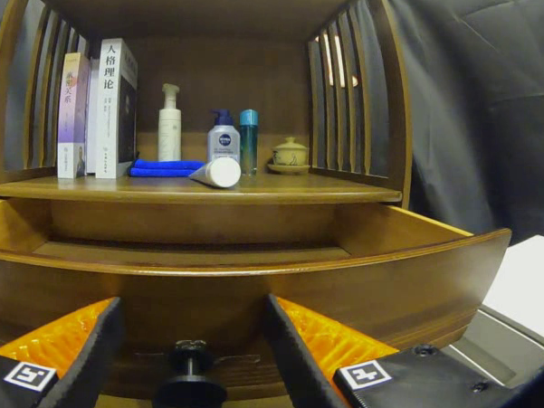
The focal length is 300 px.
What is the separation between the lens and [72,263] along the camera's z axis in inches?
4.71

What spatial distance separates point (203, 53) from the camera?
0.58 metres

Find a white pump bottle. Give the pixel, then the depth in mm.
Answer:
(169, 124), 504 mm

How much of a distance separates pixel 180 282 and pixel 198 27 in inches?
24.60

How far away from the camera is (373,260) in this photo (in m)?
0.17

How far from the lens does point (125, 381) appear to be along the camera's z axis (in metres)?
0.14

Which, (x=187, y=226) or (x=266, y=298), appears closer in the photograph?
(x=266, y=298)

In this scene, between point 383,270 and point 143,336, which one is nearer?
point 143,336

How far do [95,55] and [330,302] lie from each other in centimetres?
72.2

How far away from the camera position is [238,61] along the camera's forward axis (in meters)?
0.61

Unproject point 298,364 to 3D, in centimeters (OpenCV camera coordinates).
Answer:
(1.4, 6.8, 9.6)

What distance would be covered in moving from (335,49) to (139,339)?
24.02 inches

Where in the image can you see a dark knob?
[189, 377]

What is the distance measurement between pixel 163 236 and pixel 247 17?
1.677 ft

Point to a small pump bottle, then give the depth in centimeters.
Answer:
[224,137], 53.0 centimeters

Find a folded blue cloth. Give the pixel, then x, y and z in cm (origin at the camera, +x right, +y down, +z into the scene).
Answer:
[168, 165], at (-16.9, -7.4, 46.5)

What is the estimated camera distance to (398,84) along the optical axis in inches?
14.01

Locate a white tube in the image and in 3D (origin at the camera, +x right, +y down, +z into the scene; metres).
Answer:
(217, 173), at (-0.061, -0.040, 0.330)

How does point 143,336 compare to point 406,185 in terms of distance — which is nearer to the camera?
point 143,336

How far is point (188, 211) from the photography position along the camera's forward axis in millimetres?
441

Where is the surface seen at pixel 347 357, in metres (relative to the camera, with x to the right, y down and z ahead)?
(0.032, 0.065, 0.095)

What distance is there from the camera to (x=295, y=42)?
627 mm

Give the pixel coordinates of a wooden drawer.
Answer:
(191, 287)
